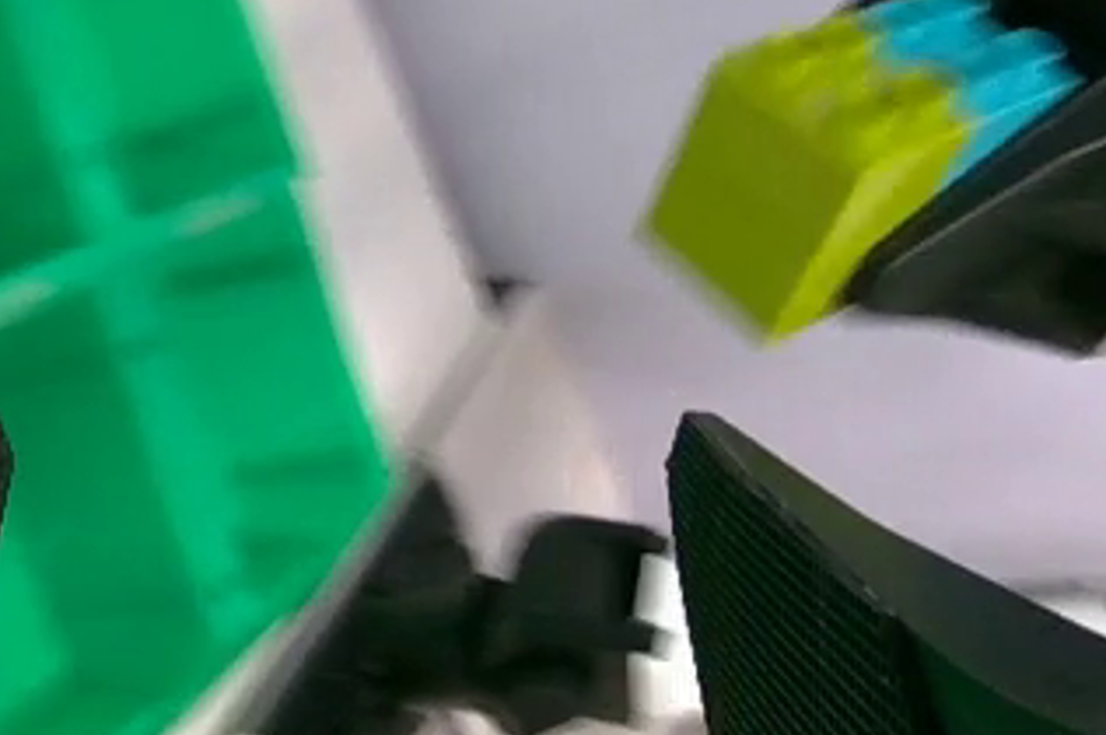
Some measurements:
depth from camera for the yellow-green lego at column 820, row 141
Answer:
20.2 cm
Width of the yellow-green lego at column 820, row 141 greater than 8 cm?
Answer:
No
